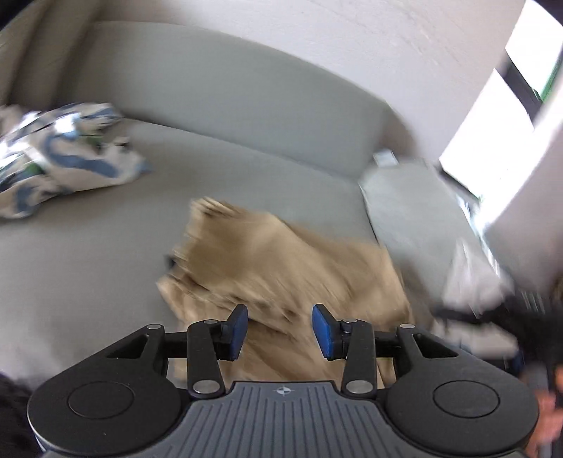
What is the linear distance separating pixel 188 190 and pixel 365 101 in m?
0.511

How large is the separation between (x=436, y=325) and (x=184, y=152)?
1.658ft

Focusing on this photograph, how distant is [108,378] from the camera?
5.4 centimetres

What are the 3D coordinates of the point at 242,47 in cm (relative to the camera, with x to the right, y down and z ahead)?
(-10.0, -47.5, 47.6)

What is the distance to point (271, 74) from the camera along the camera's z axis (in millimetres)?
516

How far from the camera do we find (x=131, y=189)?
309mm

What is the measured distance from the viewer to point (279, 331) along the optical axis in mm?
202

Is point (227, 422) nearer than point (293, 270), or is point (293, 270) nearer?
point (227, 422)

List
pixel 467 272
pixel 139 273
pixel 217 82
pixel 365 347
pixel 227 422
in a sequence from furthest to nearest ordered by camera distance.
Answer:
pixel 217 82 → pixel 467 272 → pixel 139 273 → pixel 365 347 → pixel 227 422

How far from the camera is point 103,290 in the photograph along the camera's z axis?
195 mm

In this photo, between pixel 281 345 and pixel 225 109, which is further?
pixel 225 109

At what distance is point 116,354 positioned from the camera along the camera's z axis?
0.068 meters

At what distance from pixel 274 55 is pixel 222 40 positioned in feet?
0.442

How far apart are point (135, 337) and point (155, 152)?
414 mm

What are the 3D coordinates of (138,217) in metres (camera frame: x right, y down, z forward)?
(-0.178, -0.037, 0.279)

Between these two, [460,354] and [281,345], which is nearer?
[460,354]

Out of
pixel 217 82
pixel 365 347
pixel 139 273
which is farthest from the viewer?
pixel 217 82

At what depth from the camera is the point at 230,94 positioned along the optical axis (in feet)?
1.701

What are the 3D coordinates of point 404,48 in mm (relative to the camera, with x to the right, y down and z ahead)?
(353, -590, 544)

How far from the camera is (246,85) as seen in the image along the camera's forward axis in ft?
1.694

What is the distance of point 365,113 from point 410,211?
28.8cm

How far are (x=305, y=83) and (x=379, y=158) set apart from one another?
0.939ft

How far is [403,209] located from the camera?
0.521 m
